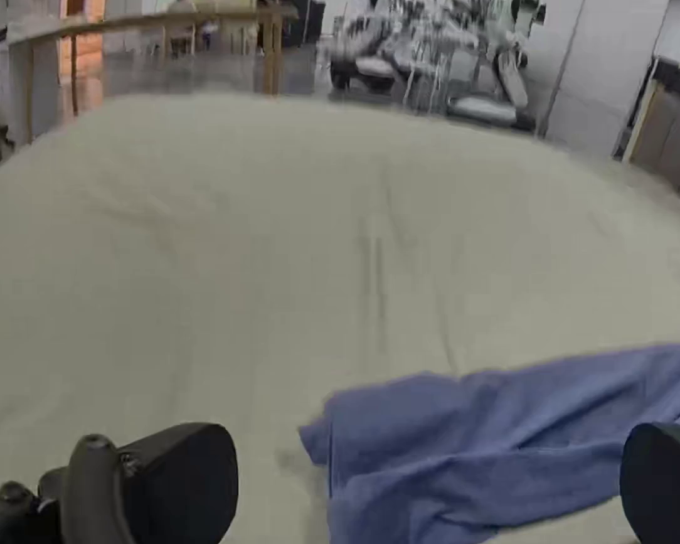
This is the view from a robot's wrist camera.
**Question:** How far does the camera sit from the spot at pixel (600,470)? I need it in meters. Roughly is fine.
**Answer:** About 0.18 m

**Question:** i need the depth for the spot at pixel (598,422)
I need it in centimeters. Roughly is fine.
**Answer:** About 22 cm

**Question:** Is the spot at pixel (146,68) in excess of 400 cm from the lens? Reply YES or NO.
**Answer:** YES

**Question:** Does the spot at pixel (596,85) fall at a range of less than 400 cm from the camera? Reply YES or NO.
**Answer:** YES

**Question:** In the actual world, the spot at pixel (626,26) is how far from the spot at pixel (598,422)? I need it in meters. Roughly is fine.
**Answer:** About 3.40 m

